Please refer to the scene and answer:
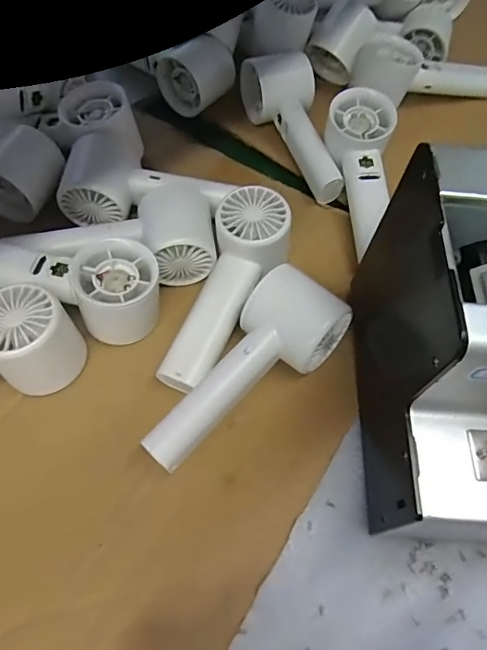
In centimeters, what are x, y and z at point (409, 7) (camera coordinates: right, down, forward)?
(17.3, -32.8, 49.1)

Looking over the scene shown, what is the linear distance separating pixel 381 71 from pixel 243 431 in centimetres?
35.9

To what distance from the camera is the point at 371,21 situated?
0.47 meters

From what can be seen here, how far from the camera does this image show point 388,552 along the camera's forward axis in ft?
0.93

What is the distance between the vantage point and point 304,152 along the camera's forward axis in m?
0.42

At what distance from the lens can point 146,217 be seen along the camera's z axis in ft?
1.17

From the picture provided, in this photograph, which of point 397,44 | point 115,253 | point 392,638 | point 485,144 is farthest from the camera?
point 485,144

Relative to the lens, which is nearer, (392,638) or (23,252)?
(392,638)

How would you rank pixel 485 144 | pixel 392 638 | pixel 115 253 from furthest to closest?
pixel 485 144 > pixel 115 253 > pixel 392 638

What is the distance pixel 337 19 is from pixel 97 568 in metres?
0.51

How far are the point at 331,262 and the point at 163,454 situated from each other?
213mm

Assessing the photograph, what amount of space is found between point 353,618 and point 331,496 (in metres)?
0.07

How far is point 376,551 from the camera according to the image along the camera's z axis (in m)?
0.28

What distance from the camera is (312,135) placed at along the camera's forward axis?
0.42 m

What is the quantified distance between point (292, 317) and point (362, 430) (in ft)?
0.29

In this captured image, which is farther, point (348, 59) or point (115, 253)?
point (348, 59)

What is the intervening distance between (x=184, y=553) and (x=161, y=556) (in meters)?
0.01

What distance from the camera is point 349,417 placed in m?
0.32

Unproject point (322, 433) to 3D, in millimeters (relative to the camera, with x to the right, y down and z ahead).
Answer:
(52, 71, 311)

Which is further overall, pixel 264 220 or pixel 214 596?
pixel 264 220

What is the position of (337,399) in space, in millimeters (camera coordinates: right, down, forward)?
(64, 51, 321)

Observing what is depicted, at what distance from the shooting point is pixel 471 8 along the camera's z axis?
2.184 feet

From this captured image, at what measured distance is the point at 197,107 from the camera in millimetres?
458
